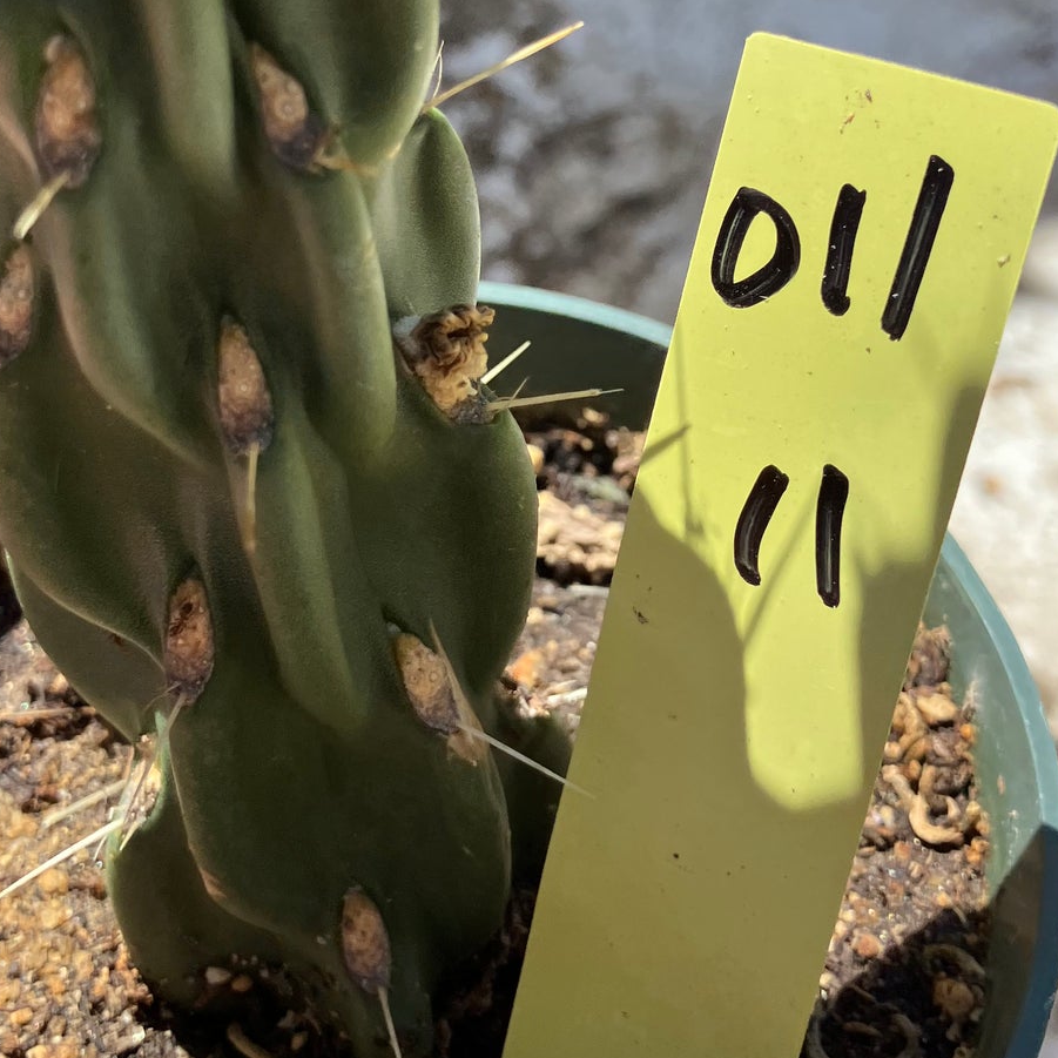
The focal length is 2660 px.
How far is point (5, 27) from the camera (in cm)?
18.9
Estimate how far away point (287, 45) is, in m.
0.195
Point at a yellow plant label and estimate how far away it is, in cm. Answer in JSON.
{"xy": [755, 644], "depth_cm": 23.2}
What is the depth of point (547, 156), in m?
0.415
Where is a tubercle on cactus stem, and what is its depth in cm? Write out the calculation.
Location: (244, 413)
Opposite edges: (235, 322), (254, 556)
Size in the image = √((254 − 235)² + (556 − 322)²) = 235 px
Physical size ≈ 1.8 cm
Distance = focal length × physical size / size in the image = 2660 × 1.8 / 235 = 20.4 cm
